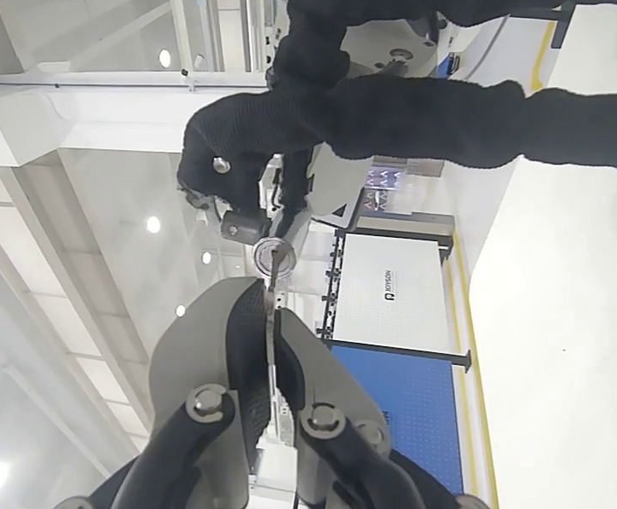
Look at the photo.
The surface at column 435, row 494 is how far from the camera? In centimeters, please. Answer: 7.4 centimeters
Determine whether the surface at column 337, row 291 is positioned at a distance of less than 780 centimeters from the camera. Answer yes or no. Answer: Yes
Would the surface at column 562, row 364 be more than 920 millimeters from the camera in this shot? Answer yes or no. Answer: No
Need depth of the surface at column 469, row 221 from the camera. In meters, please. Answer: 3.664 meters
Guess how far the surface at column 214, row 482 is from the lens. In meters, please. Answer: 0.083 meters
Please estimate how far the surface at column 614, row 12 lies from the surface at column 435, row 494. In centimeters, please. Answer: 56.2 centimeters
